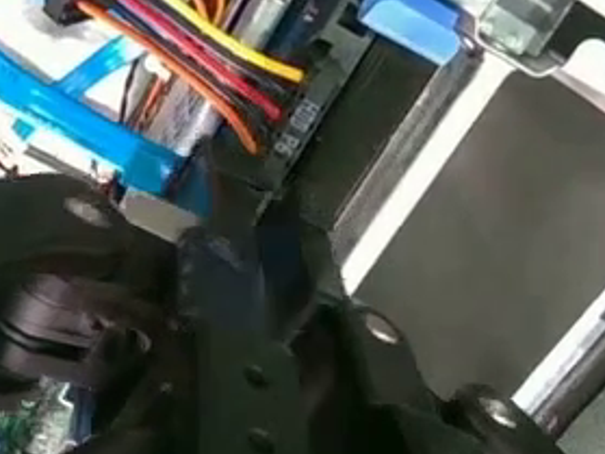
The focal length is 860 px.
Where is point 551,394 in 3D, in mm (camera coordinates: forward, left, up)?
(172, -48, -32)

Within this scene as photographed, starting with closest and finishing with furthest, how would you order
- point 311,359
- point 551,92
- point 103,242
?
point 103,242
point 311,359
point 551,92

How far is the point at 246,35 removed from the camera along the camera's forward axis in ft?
0.514

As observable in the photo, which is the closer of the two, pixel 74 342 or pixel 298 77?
pixel 74 342

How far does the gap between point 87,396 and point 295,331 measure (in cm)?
3.7

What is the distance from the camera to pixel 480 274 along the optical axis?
9.70 inches

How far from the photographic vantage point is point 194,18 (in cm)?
14.9

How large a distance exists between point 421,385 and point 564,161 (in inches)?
4.89

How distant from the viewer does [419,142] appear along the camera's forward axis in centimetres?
16.2

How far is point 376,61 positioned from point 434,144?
0.062 ft

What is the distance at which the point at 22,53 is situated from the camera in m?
0.296

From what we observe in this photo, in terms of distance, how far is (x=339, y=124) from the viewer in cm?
15.9

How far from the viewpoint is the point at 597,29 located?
0.497 ft

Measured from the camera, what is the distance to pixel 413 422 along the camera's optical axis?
0.104 meters

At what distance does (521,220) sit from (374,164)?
87 millimetres

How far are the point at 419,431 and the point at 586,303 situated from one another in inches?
3.07

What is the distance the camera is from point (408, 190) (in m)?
0.164

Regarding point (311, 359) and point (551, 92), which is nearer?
point (311, 359)

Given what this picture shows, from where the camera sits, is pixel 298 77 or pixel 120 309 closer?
pixel 120 309

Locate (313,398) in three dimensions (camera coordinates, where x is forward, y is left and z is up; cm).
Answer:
(12.5, -0.1, -2.5)

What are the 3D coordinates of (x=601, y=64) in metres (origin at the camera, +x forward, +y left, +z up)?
(0.155, -0.051, 0.028)

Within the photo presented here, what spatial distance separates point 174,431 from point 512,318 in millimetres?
148

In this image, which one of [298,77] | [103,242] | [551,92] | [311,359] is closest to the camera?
[103,242]
